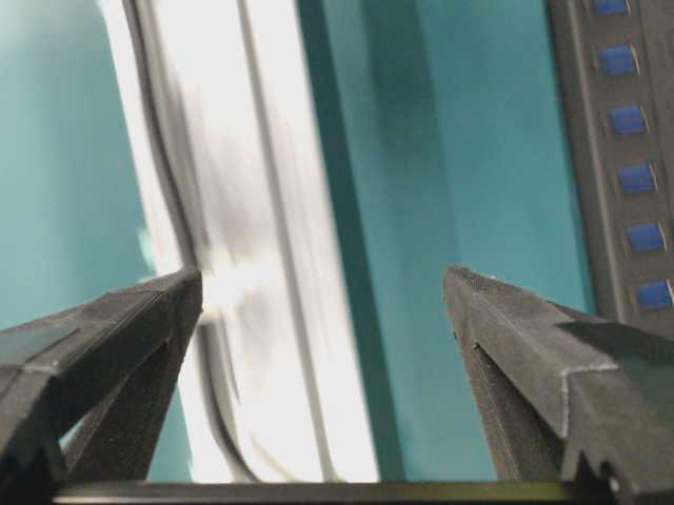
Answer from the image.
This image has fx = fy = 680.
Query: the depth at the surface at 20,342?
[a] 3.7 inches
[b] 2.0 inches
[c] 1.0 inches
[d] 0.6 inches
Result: a
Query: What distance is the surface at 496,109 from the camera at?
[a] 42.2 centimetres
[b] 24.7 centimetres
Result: b
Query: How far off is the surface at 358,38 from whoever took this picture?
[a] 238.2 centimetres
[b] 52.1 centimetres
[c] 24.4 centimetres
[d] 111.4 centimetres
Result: c
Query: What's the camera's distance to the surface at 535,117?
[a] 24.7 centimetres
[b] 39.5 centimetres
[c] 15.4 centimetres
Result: a
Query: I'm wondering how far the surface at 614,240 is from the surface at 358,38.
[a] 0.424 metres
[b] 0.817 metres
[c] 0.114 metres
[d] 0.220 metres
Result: c
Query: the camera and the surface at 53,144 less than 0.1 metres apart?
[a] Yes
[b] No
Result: b
